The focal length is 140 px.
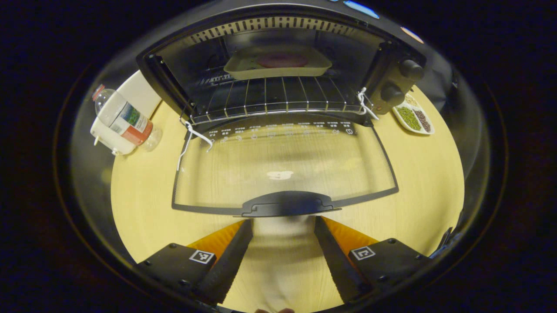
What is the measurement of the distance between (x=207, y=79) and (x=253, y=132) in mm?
145

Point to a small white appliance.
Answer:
(111, 137)

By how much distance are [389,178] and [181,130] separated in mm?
370

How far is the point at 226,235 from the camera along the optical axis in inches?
4.00

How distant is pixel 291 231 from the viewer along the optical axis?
0.15 metres

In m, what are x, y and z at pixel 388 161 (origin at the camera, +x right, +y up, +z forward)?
(0.173, -0.003, 0.170)

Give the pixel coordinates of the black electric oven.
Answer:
(391, 83)

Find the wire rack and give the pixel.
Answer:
(278, 97)

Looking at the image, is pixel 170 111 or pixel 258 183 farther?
pixel 170 111

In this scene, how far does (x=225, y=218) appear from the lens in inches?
6.09

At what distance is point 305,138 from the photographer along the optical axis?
0.19 metres

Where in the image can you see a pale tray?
(278, 67)

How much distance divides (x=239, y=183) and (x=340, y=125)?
0.577ft

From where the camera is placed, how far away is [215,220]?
0.505 feet

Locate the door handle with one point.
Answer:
(285, 203)

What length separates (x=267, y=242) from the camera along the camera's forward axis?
141mm

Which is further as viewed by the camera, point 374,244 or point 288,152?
point 288,152

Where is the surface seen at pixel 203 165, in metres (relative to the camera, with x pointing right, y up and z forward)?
(-0.108, -0.010, 0.180)

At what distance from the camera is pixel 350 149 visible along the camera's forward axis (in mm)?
180

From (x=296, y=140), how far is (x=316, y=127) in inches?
1.58

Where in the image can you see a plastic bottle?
(124, 120)

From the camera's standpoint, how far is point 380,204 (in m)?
0.15

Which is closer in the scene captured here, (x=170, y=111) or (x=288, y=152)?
(x=288, y=152)
